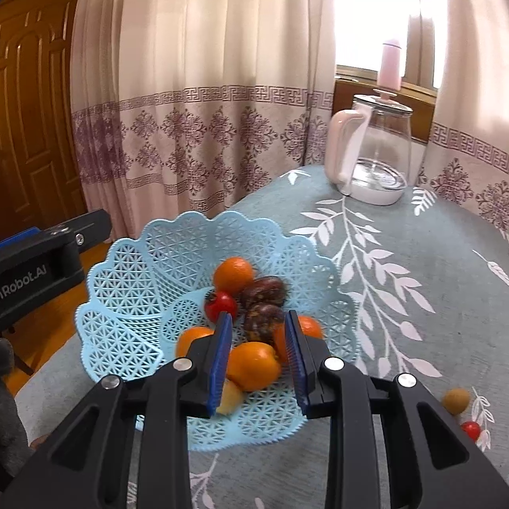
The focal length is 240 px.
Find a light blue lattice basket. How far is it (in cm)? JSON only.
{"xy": [149, 288], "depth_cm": 21.5}
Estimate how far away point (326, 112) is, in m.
0.55
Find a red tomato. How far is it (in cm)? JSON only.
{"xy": [217, 301], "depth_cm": 19.9}
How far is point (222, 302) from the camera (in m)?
0.20
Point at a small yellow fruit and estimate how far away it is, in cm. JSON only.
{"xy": [232, 397], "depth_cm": 14.1}
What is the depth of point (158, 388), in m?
0.06
